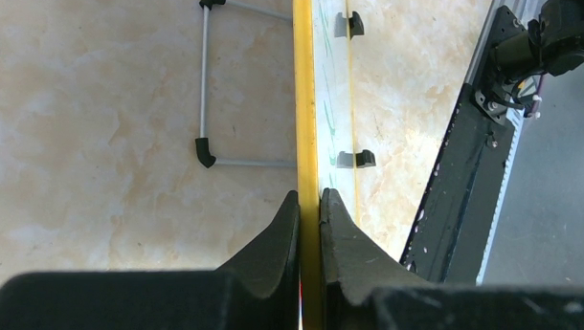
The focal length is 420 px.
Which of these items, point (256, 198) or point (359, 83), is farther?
point (359, 83)

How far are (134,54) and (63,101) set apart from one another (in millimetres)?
66

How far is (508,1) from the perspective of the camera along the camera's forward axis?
0.641 metres

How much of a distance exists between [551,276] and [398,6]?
448 millimetres

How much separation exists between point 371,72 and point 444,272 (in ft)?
0.816

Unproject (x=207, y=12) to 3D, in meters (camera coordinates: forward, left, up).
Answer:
(0.370, 0.076, 0.137)

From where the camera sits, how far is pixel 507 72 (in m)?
0.562

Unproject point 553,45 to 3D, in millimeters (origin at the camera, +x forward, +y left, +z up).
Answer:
(486, -324, 148)

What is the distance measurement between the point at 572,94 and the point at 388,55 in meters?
0.447

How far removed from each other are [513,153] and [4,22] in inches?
23.88

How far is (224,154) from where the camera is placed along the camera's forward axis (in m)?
0.364

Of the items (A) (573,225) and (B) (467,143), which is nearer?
(B) (467,143)

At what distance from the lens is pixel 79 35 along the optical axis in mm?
317

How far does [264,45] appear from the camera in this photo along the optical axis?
1.306 ft

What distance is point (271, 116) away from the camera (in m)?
0.392

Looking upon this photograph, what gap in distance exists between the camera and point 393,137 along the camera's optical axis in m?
0.471

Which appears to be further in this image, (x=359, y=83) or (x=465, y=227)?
(x=465, y=227)

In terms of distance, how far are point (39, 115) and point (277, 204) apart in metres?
0.198

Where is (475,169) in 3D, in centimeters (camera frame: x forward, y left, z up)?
(53.6, -24.3, -0.6)

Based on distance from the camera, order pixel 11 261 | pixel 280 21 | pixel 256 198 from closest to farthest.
1. pixel 11 261
2. pixel 256 198
3. pixel 280 21

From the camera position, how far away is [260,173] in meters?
0.379

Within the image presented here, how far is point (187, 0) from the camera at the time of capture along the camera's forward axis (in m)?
0.364

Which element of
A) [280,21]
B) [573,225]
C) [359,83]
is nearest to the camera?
[280,21]
